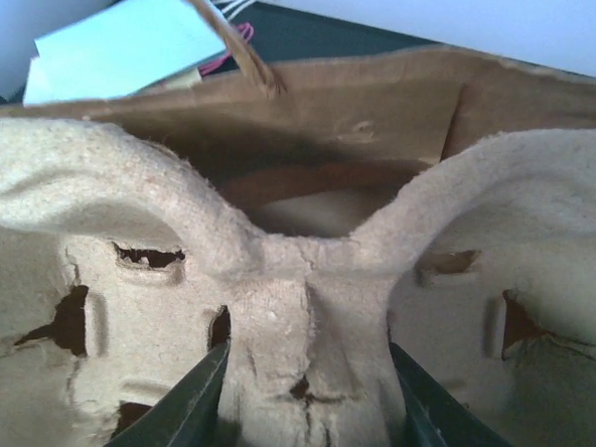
Input: How far away from the viewer does point column 485, row 27 sit?
[A] 50.5 centimetres
[B] 195.0 centimetres
[C] 99.3 centimetres
[D] 383.1 centimetres
Output: [A] 50.5 centimetres
Input: I'm wondering how far point column 485, row 27 is from point column 531, row 157.
[A] 16.9 centimetres
[B] 54.2 centimetres
[C] 30.2 centimetres
Output: [B] 54.2 centimetres
Input: distance from camera to point column 155, row 18?
[A] 230.9 centimetres
[B] 93.6 centimetres
[C] 147.0 centimetres
[D] 59.6 centimetres
Output: [D] 59.6 centimetres
Input: What depth does the camera see point column 218, row 408 at?
[A] 3.9 centimetres
[B] 12.7 centimetres
[C] 2.2 centimetres
[D] 7.0 centimetres
Output: [D] 7.0 centimetres
Input: State how much farther from the camera point column 89, row 94 is than point column 531, row 157.
[A] 74.8 centimetres
[B] 47.1 centimetres
Output: [B] 47.1 centimetres
Input: What depth would a depth sensor at the camera report for point column 67, row 206?
[A] 53.5 centimetres
[B] 14.2 centimetres
[C] 7.3 centimetres
[D] 27.6 centimetres
Output: [C] 7.3 centimetres
Input: What's the range from the camera to point column 93, row 65?
[A] 367.4 centimetres
[B] 196.6 centimetres
[C] 56.3 centimetres
[D] 105.2 centimetres
Output: [C] 56.3 centimetres
